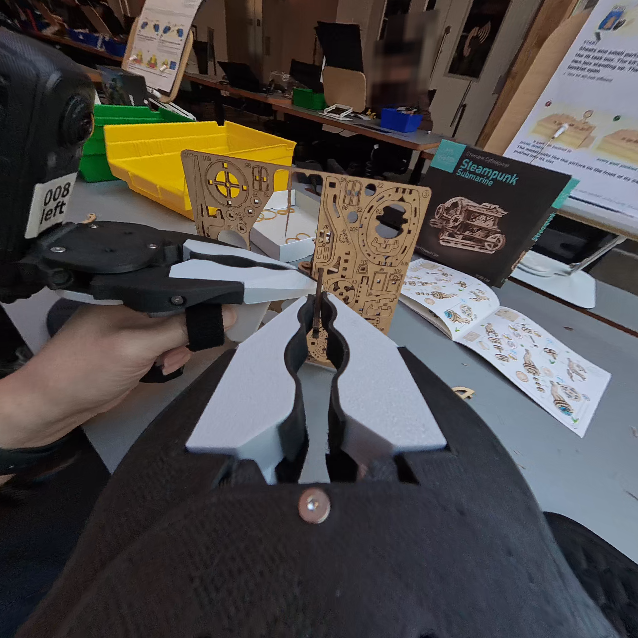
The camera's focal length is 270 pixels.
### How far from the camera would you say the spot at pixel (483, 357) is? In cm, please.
33.2 centimeters

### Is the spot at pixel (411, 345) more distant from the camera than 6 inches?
yes

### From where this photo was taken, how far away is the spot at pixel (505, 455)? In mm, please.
62 millimeters

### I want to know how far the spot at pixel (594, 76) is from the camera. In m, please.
0.369 meters

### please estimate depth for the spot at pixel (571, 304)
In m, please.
0.459 meters

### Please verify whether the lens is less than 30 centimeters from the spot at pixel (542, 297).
no

